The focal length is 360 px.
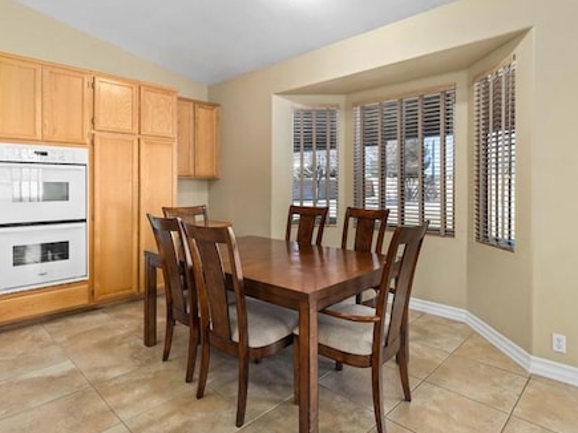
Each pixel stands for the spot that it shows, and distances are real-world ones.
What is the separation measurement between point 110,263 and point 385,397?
9.37ft

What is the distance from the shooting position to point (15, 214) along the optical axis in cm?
310

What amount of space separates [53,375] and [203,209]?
1.70m

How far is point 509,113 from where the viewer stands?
2.59 metres

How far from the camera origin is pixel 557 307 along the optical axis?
2.33 meters

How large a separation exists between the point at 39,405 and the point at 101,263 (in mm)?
1648

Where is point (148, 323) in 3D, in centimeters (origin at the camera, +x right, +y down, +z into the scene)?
(-109, 82, 287)

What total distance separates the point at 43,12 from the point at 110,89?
1.05m

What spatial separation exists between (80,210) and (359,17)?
10.2ft

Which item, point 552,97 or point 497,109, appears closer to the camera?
point 552,97

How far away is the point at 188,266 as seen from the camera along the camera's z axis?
2.21 m

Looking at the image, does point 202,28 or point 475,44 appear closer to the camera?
point 475,44

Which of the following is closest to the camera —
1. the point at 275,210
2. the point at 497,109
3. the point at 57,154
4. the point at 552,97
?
the point at 552,97

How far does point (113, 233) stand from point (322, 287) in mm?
2748

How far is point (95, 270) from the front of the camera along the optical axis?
3.58 m

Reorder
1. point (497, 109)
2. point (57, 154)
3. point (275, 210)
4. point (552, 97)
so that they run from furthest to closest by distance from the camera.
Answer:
1. point (275, 210)
2. point (57, 154)
3. point (497, 109)
4. point (552, 97)

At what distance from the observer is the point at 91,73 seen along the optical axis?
3.40 m

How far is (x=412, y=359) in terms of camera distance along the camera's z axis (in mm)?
2656

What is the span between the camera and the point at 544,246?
235 cm

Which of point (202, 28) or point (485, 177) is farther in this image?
point (202, 28)

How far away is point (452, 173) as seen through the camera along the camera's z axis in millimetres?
3319

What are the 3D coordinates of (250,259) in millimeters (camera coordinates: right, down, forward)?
(-248, 275, 2379)

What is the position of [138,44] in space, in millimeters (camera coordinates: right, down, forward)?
(-1705, -1970, 4017)
